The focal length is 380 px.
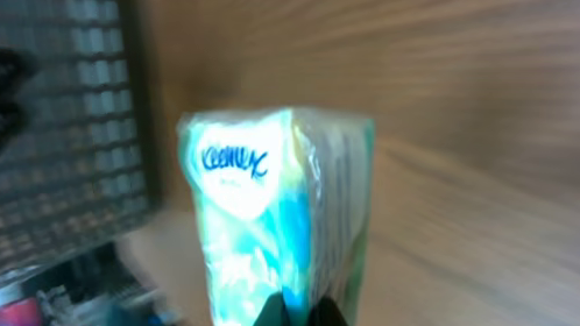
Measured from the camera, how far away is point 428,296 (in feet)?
0.81

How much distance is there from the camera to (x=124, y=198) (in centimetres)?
52.6

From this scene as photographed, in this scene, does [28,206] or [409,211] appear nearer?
[409,211]

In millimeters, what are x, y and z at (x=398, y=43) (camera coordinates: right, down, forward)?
(66, -72, 228)

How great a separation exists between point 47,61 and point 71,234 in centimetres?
20.8

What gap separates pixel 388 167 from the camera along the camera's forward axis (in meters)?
0.25

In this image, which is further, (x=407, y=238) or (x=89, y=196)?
(x=89, y=196)

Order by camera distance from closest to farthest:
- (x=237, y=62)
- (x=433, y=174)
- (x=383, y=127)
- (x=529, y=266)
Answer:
1. (x=529, y=266)
2. (x=433, y=174)
3. (x=383, y=127)
4. (x=237, y=62)

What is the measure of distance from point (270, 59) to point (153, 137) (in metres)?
0.29

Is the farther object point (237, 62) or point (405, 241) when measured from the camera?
point (237, 62)

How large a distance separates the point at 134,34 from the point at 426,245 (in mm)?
443

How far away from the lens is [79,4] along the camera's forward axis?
444 millimetres

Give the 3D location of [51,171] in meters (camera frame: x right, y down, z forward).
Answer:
(-0.275, 0.011, 0.451)

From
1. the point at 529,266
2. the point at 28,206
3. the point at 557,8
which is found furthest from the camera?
the point at 28,206

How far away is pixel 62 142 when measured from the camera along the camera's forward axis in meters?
0.45

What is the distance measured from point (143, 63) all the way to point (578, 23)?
1.581ft

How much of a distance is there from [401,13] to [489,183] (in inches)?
4.38

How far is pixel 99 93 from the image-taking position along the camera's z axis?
1.559ft

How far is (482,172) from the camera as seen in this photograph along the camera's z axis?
20.3 cm

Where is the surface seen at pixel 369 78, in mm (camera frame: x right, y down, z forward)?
(53, -56, 249)

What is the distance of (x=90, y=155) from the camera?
48.0cm

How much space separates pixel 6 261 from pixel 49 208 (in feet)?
0.23

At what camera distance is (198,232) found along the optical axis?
50.2 cm
